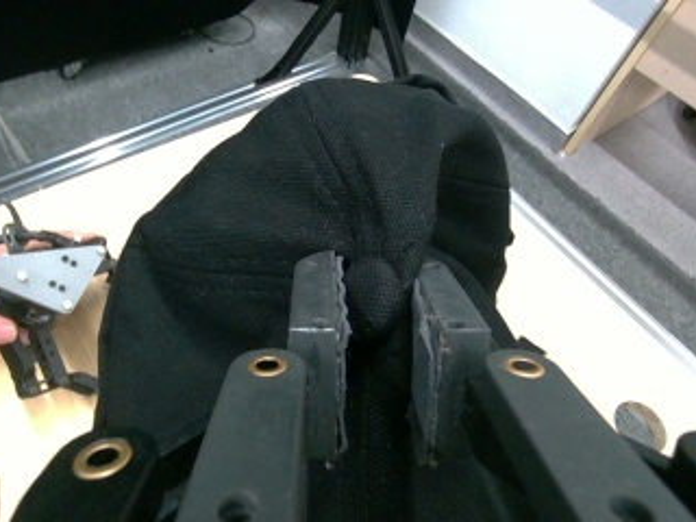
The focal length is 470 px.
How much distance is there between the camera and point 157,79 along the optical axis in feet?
4.93

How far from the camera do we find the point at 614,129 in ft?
5.49

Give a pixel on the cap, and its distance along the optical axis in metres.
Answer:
(301, 196), 0.120 metres

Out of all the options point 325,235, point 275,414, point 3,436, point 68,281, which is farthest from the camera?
point 3,436

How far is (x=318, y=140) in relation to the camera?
0.12 meters

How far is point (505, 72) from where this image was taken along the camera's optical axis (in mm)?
1581

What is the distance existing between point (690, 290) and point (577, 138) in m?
0.54

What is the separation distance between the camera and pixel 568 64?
140.6 cm

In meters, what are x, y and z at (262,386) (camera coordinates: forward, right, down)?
(0.067, -0.012, 0.018)

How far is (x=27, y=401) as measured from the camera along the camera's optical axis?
395 mm

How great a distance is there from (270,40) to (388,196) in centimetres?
179.5

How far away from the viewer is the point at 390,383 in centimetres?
9.9

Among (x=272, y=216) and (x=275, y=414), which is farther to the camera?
(x=272, y=216)

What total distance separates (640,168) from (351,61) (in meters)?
1.03

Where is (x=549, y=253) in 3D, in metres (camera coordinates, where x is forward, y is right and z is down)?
(0.561, 0.233, -0.009)

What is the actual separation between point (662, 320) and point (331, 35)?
1446 millimetres

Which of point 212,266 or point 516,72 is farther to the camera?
point 516,72

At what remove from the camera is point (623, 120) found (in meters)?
1.70
